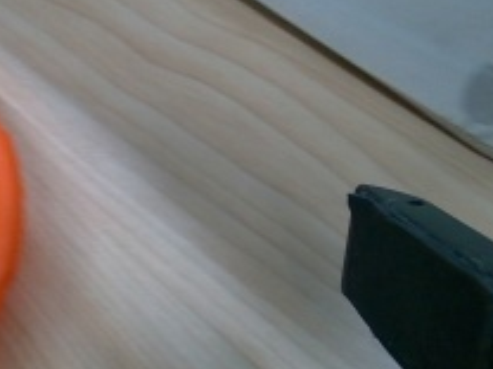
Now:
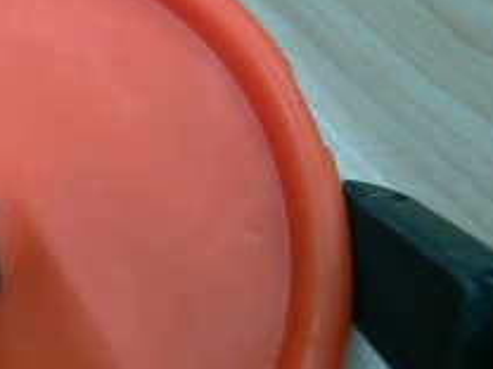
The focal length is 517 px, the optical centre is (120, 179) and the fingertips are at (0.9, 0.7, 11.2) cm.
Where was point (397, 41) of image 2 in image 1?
[100, 67]
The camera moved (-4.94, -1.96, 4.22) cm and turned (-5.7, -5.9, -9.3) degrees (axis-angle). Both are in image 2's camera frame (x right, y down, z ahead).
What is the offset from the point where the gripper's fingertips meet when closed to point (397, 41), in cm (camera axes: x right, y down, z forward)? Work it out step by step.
In image 1: (100, 67)
Lens distortion: small
Corrected for the turn = (100, 67) rotated by (5.7, 5.9, 9.3) degrees = (176, 14)
Parallax in x = 176 - 397 = -221 px
Pixels from centre = 176 - 120 = 56 px
Depth = (focal length * move right - pixels from centre * move ahead) / parallax = (517 * (-4.94) - 56 * 4.22) / (-221) = (-2553.98 - 236.32) / (-221) = -2790.3 / (-221) = 12.6 cm
Right of the camera = (x - centre x) * depth / focal length = (397 - 120) * 12.6 / 517 = 6.8 cm
Down from the camera = (y - centre y) * depth / focal length = (41 - 179) * 12.6 / 517 = -3.4 cm
Offset = (right, down, depth) - fingertips = (6.8, -3.4, 12.6) - (0.9, 0.7, 11.2) = (5.9, -4.1, 1.4) cm
Would closing now pinch that exact spot? no
